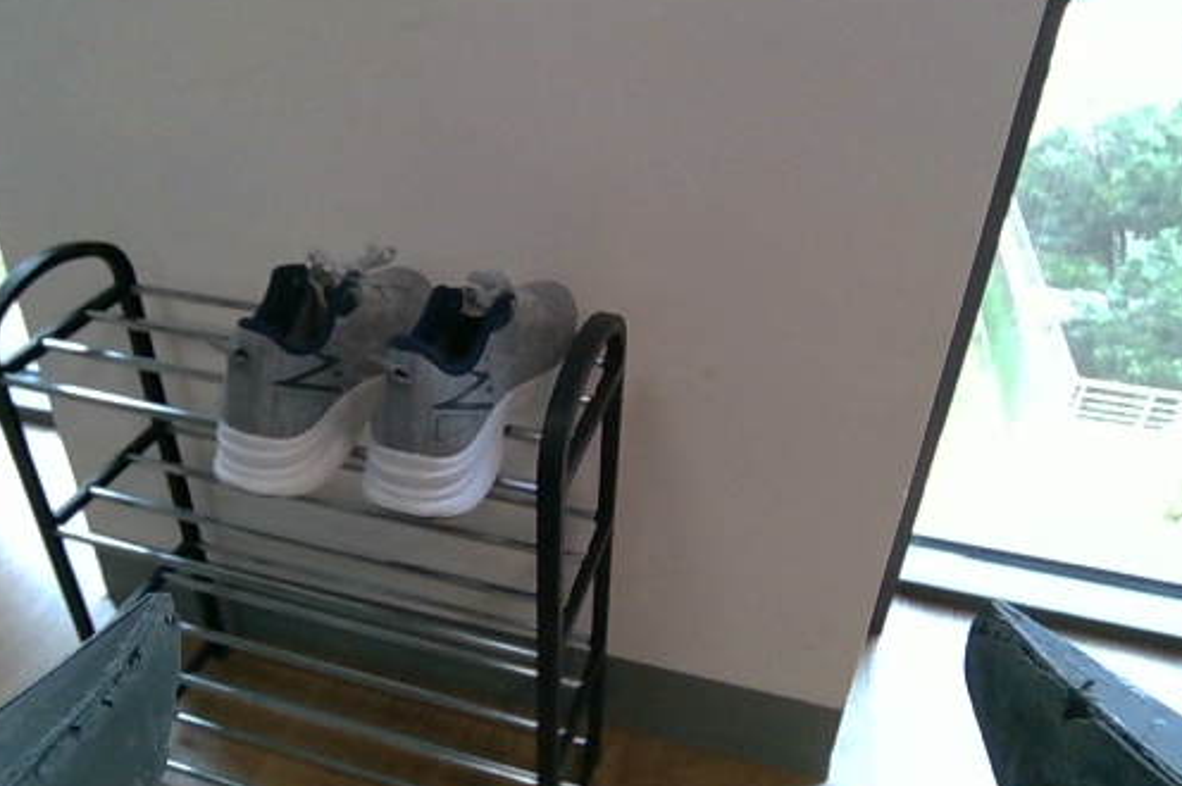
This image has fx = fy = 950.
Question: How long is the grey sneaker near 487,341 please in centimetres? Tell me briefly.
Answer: close to 15.9 centimeters

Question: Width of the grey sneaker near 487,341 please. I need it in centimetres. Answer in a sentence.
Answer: It's about 8.2 centimeters across.

